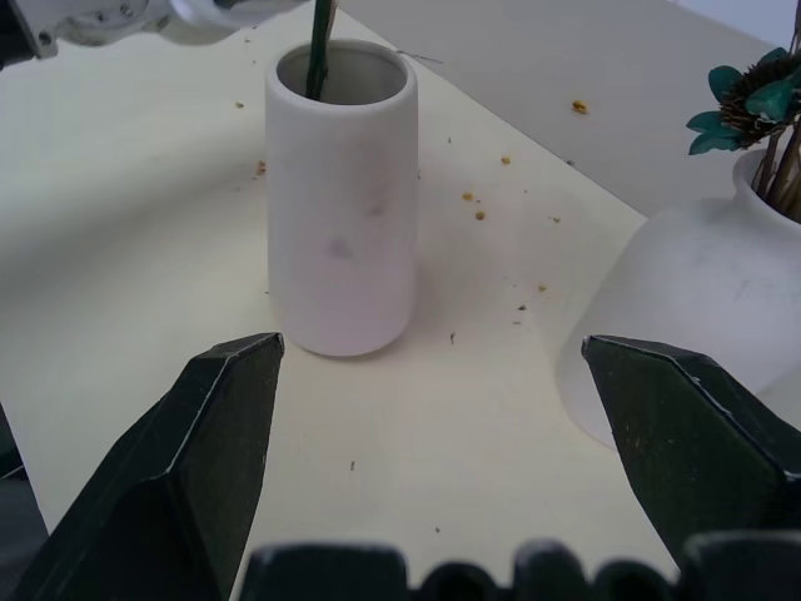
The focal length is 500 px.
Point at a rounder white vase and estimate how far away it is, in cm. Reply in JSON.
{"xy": [341, 150], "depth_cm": 17.5}
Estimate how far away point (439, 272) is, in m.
0.316
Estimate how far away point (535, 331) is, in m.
0.301
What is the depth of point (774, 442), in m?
0.062
